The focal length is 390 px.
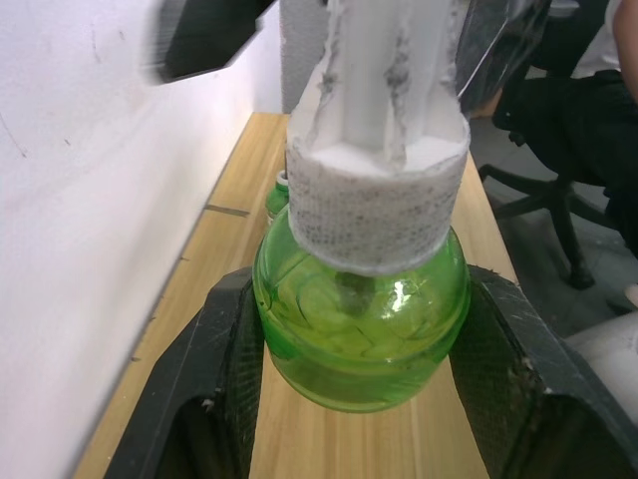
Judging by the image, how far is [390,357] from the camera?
6.8cm

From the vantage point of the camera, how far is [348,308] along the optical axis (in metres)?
0.065

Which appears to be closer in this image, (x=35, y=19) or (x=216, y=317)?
(x=216, y=317)

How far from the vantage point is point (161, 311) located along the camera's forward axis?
0.302 meters

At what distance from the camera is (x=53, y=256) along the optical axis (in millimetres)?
211

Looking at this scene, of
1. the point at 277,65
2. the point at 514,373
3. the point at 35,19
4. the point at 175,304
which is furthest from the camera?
the point at 277,65

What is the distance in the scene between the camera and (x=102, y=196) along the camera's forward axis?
248 millimetres

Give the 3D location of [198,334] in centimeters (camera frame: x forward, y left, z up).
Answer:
(6.6, 2.0, -1.7)

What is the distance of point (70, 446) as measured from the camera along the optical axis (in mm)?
234

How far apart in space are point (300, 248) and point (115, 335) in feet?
0.834

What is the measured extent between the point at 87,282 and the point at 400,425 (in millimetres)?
206

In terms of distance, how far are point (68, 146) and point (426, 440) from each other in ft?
0.852

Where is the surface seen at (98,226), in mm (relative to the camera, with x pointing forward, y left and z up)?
(246, 136, 6)

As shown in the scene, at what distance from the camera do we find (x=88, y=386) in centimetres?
24.7

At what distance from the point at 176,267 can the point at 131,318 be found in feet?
0.238

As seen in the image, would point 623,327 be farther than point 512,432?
Yes

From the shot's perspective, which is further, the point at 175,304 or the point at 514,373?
the point at 175,304

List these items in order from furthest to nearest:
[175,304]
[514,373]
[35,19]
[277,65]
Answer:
[277,65] → [175,304] → [35,19] → [514,373]

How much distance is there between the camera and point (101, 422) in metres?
0.240

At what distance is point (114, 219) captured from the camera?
0.860ft

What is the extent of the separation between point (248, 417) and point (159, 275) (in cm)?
28.5

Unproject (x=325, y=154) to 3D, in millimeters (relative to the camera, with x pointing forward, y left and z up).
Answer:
(54, -1, 11)

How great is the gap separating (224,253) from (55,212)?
0.155 meters
